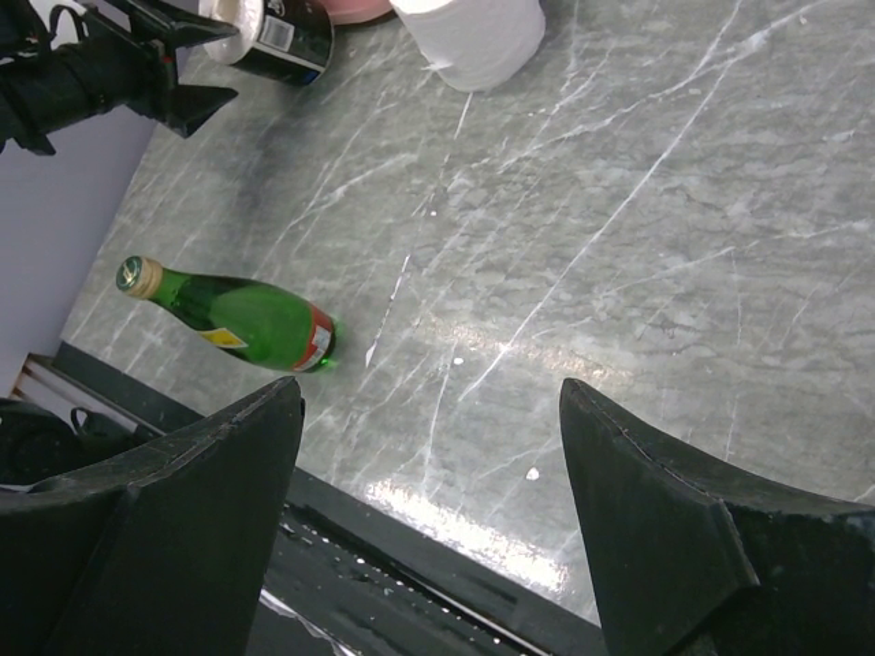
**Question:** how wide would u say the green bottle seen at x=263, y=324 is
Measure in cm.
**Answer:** Roughly 5.2 cm

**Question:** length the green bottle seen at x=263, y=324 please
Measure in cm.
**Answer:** Roughly 18.1 cm

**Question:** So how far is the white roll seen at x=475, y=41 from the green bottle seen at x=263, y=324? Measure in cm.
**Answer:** Roughly 29.4 cm

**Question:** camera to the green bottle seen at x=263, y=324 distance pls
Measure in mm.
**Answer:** Roughly 420 mm

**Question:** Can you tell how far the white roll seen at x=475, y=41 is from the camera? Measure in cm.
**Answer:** Roughly 45.2 cm

